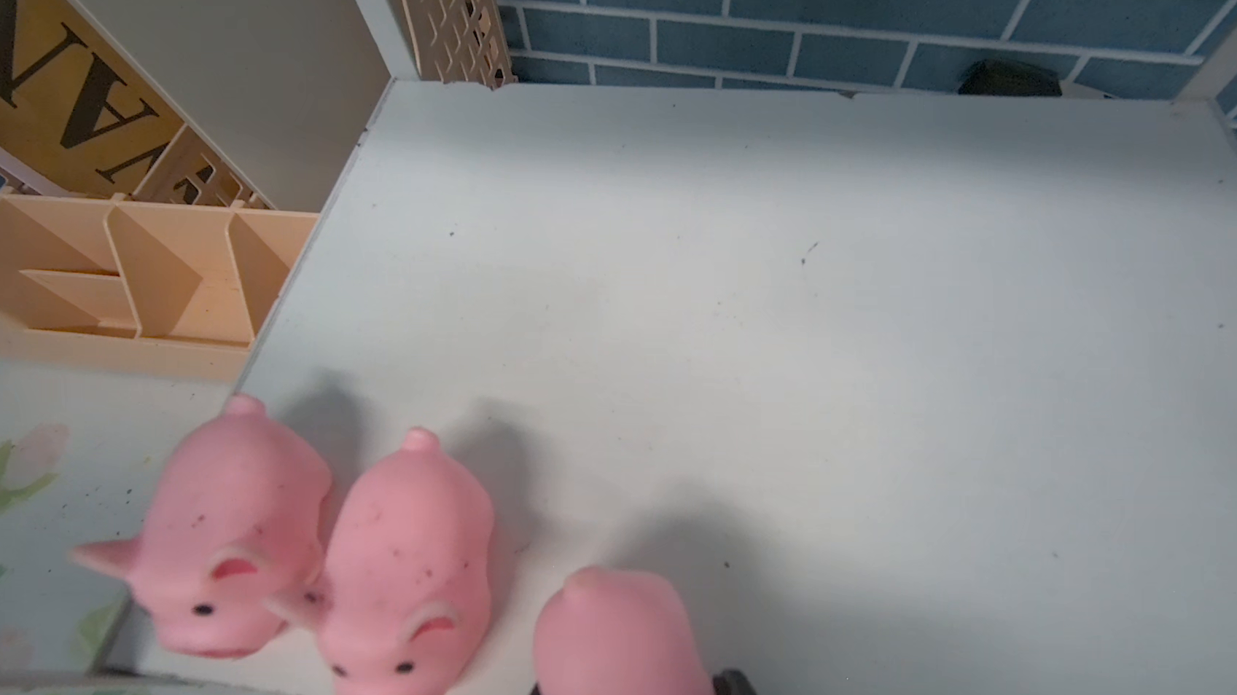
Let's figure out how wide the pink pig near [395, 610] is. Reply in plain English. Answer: To grasp the pink pig near [395, 610], the gripper must open about 34 millimeters.
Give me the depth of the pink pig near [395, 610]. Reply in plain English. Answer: In this image, the depth of the pink pig near [395, 610] is roughly 87 millimeters.
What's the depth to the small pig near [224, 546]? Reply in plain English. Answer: The photo places the small pig near [224, 546] at a depth of 92 millimeters.
